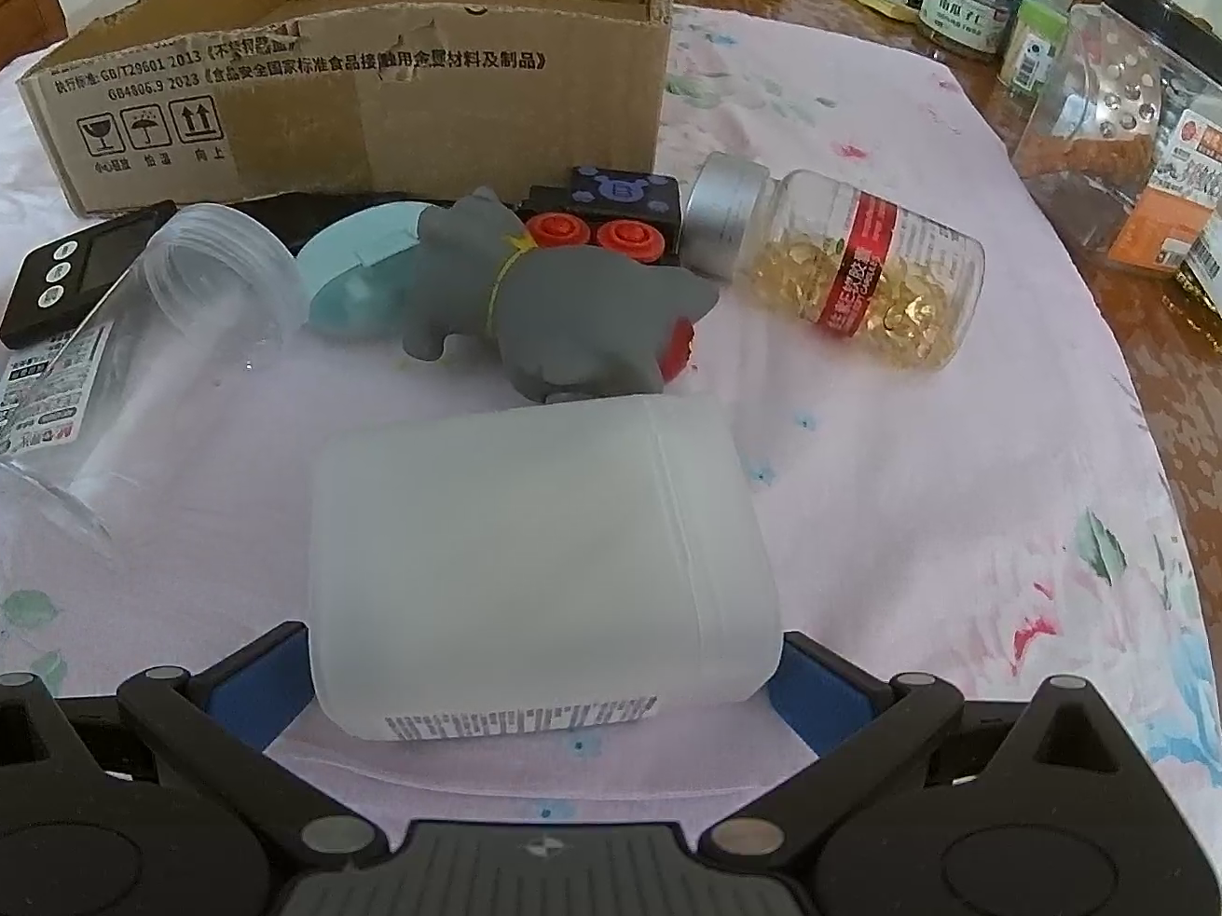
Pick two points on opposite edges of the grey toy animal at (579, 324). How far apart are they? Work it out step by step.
Actual span ≈ 7.3 cm
Opposite edges: (415, 258), (681, 366)
Span in pixels = √((681 − 415)² + (366 − 258)²) = 287 px
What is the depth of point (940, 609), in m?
0.15
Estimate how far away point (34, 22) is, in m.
0.46
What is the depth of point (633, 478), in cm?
13.1
